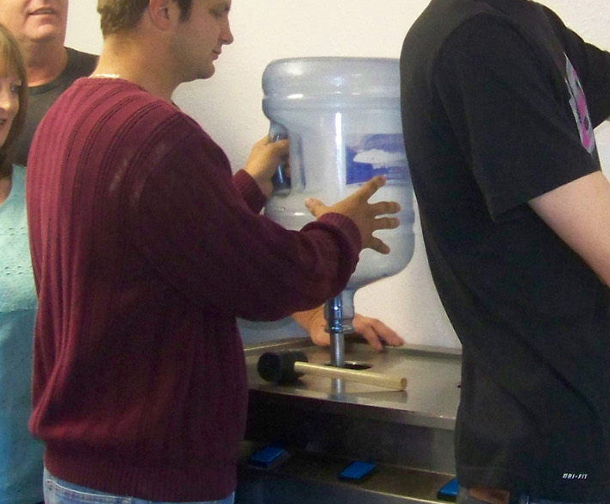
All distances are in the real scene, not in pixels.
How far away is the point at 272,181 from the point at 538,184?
0.96 metres

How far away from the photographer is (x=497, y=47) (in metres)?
1.24

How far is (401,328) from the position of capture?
8.36 ft

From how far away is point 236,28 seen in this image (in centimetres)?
280

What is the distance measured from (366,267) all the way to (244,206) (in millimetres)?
520

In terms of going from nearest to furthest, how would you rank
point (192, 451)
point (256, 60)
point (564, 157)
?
1. point (564, 157)
2. point (192, 451)
3. point (256, 60)

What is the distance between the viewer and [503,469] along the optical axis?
1324 mm

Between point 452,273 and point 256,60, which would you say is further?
point 256,60

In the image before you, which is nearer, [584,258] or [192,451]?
[584,258]

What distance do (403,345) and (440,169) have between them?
1196 mm

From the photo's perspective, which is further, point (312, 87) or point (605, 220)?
point (312, 87)

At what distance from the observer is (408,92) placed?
1.34 metres

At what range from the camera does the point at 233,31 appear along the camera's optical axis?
2.78 m

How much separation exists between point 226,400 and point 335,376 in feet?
1.60

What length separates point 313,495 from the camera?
1984 millimetres

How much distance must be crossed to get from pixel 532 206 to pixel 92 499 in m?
0.71

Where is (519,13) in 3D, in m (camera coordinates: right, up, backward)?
(0.22, 0.25, -1.32)

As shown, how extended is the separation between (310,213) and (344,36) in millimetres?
612

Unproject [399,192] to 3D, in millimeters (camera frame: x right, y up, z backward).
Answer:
(155, 98, -2107)

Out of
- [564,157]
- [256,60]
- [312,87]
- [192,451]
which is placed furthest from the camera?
[256,60]

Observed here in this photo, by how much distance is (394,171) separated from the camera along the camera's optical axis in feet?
6.87

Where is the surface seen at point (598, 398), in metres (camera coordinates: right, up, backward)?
(0.30, -0.15, -1.31)

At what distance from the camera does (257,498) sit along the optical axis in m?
2.08
